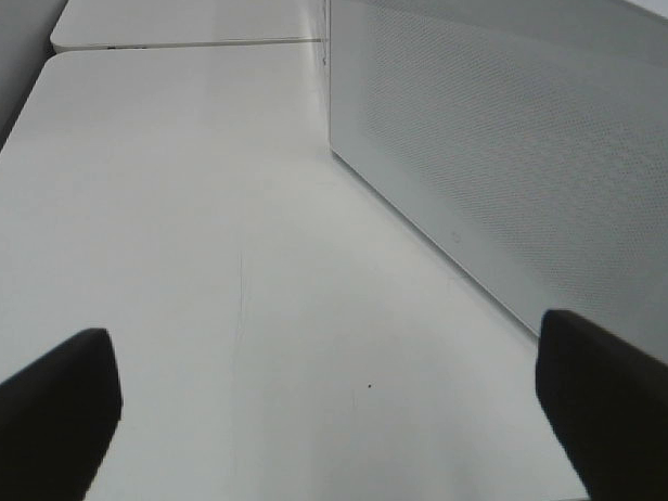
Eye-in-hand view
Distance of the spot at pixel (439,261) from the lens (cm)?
46.2 cm
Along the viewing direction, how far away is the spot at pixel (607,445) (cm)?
9.9 cm
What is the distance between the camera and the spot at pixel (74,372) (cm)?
10.2 cm
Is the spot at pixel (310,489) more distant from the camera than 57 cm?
no
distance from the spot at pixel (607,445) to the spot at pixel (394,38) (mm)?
332 mm
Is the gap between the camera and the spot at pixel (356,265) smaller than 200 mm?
no
